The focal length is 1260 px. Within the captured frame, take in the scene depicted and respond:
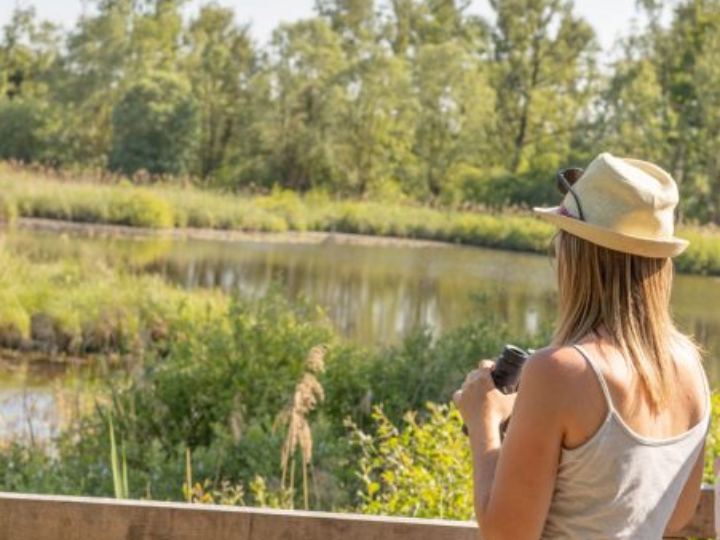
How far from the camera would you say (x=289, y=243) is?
1165 inches

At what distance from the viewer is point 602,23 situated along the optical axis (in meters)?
48.1

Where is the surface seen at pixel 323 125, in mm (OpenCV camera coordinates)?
(-1247, -4900, 43057)

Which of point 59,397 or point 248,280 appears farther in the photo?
point 248,280

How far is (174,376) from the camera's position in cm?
870

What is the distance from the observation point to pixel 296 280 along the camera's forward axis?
21.7 m

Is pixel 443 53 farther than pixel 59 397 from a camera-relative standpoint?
Yes

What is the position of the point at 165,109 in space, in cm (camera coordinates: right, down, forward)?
(-645, -531, 4203)

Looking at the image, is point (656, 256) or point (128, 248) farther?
point (128, 248)

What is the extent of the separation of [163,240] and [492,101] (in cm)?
2107

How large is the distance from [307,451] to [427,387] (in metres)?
4.83

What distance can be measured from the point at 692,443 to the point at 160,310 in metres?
12.5

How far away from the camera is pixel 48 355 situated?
13.5 metres

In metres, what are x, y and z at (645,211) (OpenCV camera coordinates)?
(0.46, -0.09, 2.03)

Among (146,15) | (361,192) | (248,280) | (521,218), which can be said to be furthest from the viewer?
(146,15)

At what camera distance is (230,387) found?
8623 millimetres

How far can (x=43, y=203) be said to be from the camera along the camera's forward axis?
92.1 feet

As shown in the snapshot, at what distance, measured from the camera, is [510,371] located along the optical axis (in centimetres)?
200

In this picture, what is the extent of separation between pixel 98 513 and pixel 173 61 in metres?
46.9

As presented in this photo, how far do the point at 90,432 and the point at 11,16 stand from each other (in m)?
45.7

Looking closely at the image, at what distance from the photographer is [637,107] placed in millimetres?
43694

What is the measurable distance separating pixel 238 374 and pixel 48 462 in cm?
153

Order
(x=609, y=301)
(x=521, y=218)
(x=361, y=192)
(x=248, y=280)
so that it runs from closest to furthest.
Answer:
(x=609, y=301) → (x=248, y=280) → (x=521, y=218) → (x=361, y=192)
